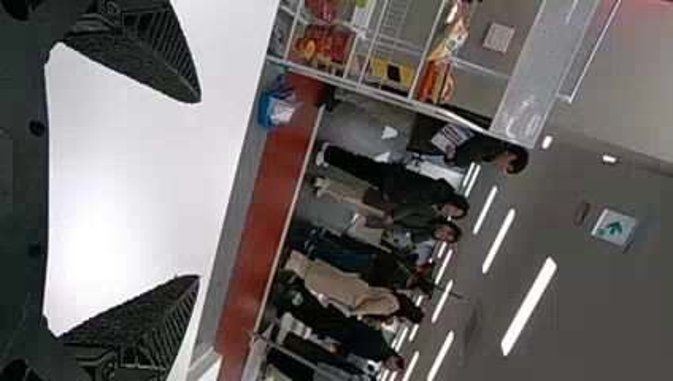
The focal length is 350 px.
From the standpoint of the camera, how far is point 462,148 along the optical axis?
3.002 meters

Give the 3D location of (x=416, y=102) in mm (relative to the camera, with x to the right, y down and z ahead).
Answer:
(302, -328, 1299)

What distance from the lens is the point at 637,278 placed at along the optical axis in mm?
2444

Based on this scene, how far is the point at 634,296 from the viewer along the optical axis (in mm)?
2411

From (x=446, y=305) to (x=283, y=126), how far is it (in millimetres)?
6006

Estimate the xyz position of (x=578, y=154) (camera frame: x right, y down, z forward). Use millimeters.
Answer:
(3054, -434, 4301)

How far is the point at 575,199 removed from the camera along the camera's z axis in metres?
3.881

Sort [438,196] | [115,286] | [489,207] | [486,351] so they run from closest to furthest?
[115,286]
[438,196]
[486,351]
[489,207]

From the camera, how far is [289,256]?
393.8 centimetres

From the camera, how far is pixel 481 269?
641.2 centimetres

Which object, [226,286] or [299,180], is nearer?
[226,286]

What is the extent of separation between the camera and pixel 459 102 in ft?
6.541

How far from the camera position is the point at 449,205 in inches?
129.25

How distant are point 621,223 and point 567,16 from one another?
2012 mm

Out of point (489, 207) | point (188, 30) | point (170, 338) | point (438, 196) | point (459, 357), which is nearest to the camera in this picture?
point (170, 338)

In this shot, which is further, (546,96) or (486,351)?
(486,351)

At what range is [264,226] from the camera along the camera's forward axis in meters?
3.012

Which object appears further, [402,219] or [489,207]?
[489,207]

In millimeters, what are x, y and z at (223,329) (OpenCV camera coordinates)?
(-996, 1230, 2995)

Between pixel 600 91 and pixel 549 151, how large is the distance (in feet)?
13.698

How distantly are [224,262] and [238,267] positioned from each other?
288 millimetres

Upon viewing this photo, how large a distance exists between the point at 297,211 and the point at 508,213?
437.1cm
